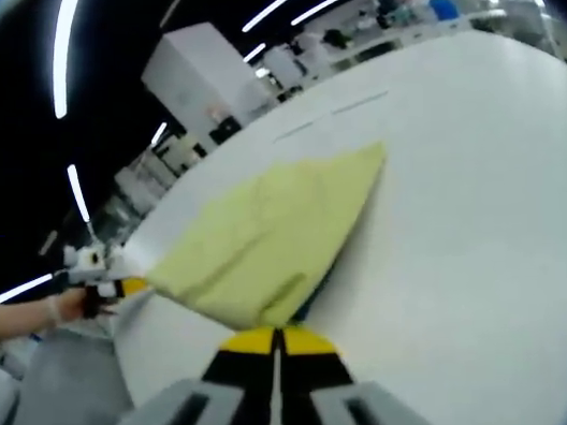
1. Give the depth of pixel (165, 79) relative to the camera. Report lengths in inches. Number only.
101.2
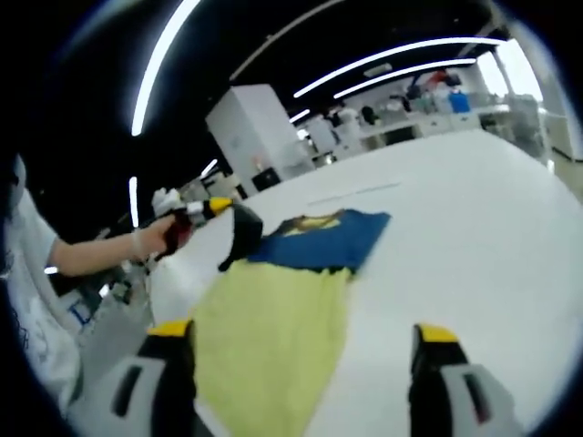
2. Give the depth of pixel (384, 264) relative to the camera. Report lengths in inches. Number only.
9.3
